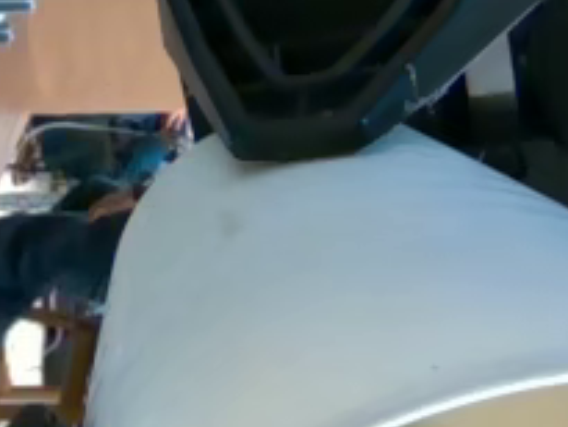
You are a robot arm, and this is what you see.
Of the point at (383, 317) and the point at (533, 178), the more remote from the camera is the point at (533, 178).
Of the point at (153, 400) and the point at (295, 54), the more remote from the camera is the point at (295, 54).
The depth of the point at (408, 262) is 85 mm.
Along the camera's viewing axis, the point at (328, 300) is 82 mm out.
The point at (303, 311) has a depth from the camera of 81 mm.
